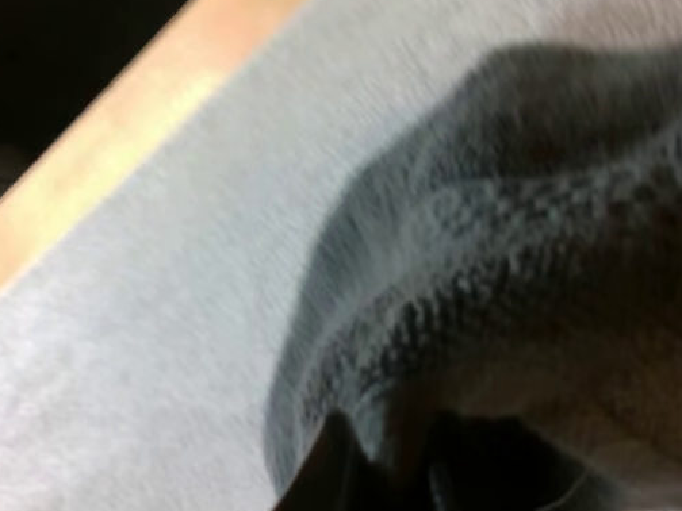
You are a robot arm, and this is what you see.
Input: How far off is the point at (108, 141) from whoever took this picture?
A: 12.9 inches B: 18.2 inches C: 25.6 inches
Output: B
Input: How far off is the point at (246, 268) from whoever took this picture?
A: 70.7 inches B: 15.2 inches C: 32.8 inches
Output: B
Input: How far off is the point at (263, 345) from whoever took this picture?
A: 8.9 inches B: 40.1 inches C: 24.3 inches D: 14.7 inches
Output: D
Input: How far off is the point at (268, 465) from whoever took this picture?
A: 9.0 inches B: 3.6 inches C: 14.3 inches D: 5.7 inches
Output: C
Input: How far off is the point at (433, 26) from whoever took this picture?
A: 23.7 inches B: 13.2 inches C: 42.9 inches D: 77.4 inches
Output: B
Input: How far off is the point at (140, 314) from whoever took this picture?
A: 25.4 inches B: 16.9 inches C: 11.3 inches
Output: B
